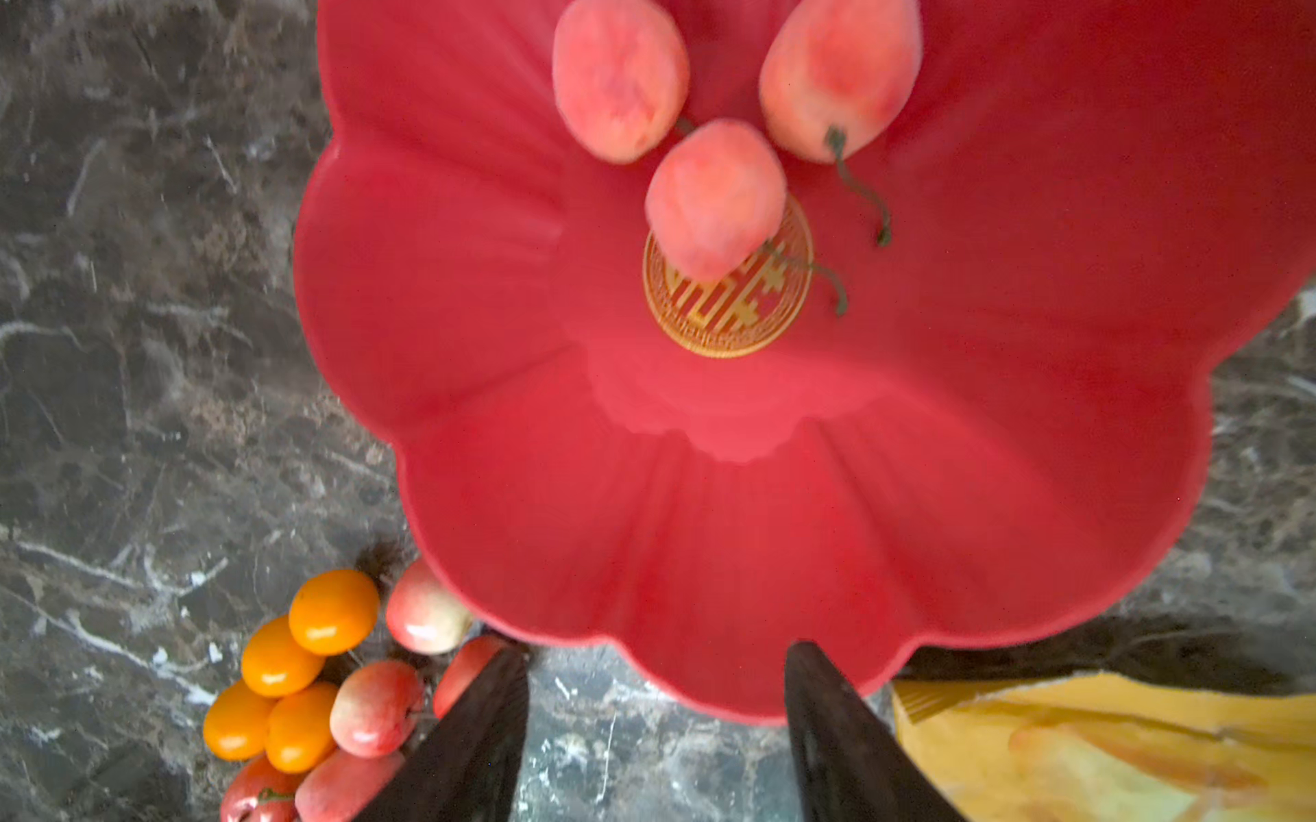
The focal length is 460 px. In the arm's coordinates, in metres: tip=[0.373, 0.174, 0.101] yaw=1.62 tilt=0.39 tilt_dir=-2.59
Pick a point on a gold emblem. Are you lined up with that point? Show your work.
Gold emblem: pixel (727, 314)
Spot straight below the gripper: (696, 539)
Error right in the picture ≈ 0.009 m
Error up in the picture ≈ 0.073 m
Picture right, in the arm's axes = (cos(yaw), sin(yaw)) = (cos(1.62), sin(1.62)) = (-0.049, 0.999)
Picture up, in the arm's axes = (-sin(yaw), cos(yaw)) = (-0.999, -0.049)
Move = error right × picture right + error up × picture up = 0.009 × (-0.049, 0.999) + 0.073 × (-0.999, -0.049) = (-0.073, 0.005) m
Target = tip + move = (0.373, 0.174) + (-0.073, 0.005) = (0.300, 0.179) m
Distance to move = √((-0.073)² + 0.005²) = 0.073 m
Lined up (within 0.02 m)? 0.073 ≥ 0.02, so no
